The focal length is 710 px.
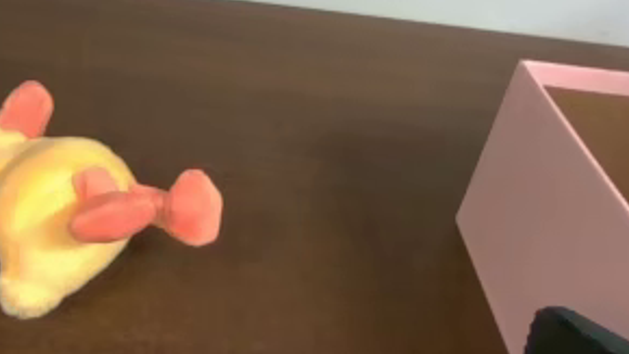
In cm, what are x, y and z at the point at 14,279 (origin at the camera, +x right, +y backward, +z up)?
(-12.7, -28.8, -4.4)

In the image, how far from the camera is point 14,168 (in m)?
0.29

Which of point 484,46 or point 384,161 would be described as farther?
point 484,46

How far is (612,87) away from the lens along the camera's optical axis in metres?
0.37

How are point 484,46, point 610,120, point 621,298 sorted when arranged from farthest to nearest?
point 484,46, point 610,120, point 621,298

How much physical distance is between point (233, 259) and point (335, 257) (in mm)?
53

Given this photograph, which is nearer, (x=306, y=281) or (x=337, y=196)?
(x=306, y=281)

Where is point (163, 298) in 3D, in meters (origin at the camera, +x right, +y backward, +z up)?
(-0.070, -0.324, -0.055)

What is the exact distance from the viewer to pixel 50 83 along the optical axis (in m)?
0.45

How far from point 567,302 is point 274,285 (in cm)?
12.5

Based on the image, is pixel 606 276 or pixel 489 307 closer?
pixel 606 276

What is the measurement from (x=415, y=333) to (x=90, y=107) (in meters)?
0.23

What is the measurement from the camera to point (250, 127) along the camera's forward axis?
17.77 inches

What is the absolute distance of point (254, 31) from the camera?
564 millimetres

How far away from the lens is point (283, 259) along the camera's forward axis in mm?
363

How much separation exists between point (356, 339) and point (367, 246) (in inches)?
2.53

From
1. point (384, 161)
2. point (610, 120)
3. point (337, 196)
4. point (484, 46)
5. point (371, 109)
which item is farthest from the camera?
point (484, 46)

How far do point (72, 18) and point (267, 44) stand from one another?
0.509 feet

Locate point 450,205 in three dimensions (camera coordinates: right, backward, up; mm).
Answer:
(75, -430, -15)

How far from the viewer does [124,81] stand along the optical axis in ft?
1.52

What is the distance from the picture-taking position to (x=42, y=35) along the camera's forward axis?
49.4 centimetres

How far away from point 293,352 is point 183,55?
269mm

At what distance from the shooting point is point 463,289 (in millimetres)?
375
